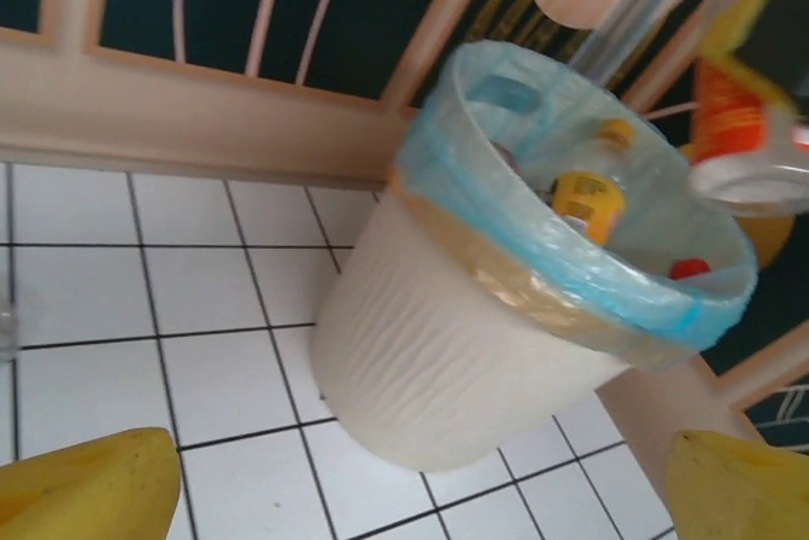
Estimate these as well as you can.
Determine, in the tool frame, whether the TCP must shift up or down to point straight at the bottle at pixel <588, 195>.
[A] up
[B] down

[B] down

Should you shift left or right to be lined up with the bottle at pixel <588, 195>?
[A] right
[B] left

[A] right

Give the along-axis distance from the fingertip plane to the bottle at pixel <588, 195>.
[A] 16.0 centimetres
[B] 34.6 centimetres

[B] 34.6 centimetres

